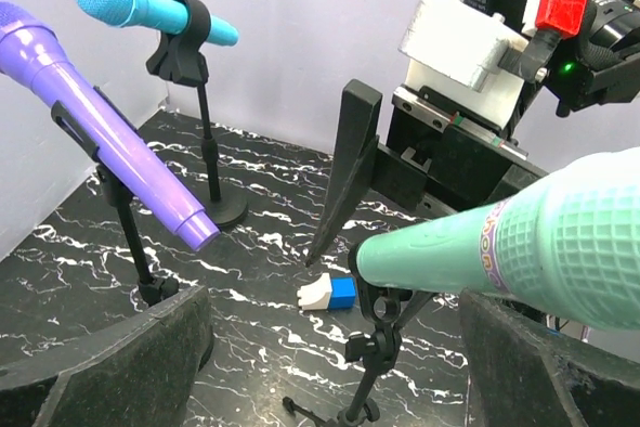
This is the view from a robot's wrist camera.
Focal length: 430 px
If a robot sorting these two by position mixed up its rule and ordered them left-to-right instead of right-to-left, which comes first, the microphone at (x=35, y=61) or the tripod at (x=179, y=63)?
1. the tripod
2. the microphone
2.
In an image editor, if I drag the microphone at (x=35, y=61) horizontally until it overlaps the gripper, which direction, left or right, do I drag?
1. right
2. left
1.
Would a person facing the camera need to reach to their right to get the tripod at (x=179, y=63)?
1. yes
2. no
1.
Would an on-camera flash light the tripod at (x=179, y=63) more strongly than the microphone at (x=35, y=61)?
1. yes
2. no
2.
